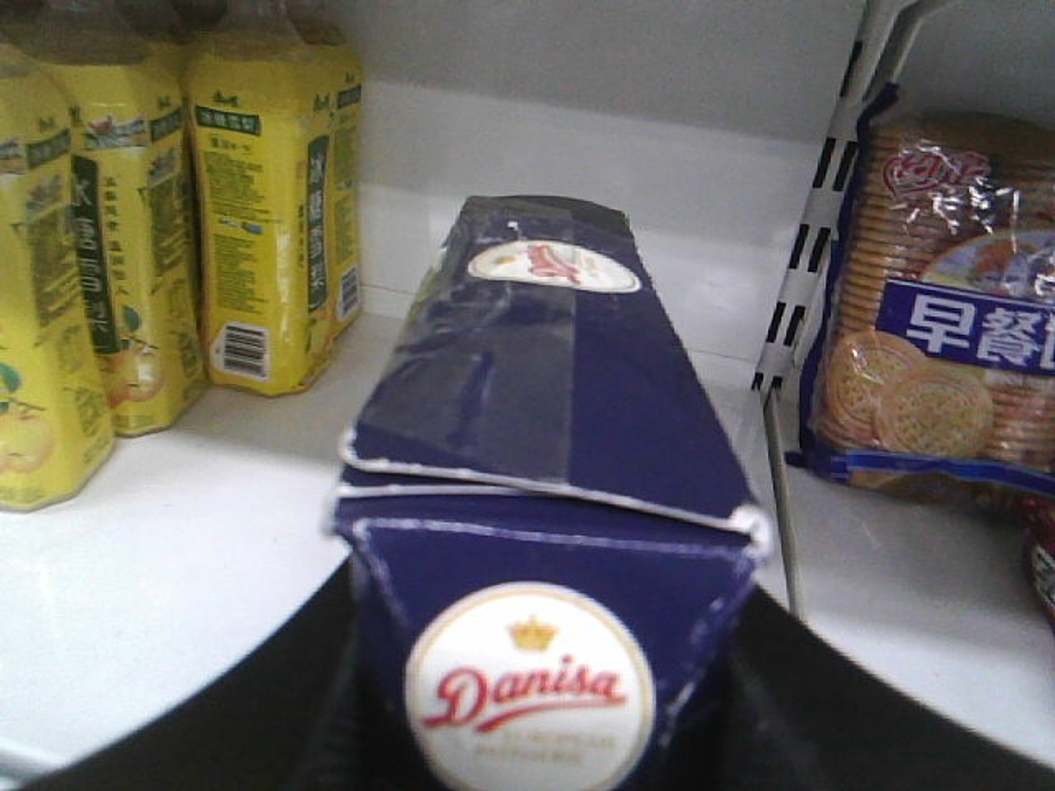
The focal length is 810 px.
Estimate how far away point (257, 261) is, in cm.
40.7
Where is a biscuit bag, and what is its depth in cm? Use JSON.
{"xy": [56, 432], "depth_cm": 33.5}
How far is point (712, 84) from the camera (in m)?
0.447
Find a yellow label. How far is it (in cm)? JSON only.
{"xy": [257, 107], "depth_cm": 37.0}
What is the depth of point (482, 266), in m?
0.138
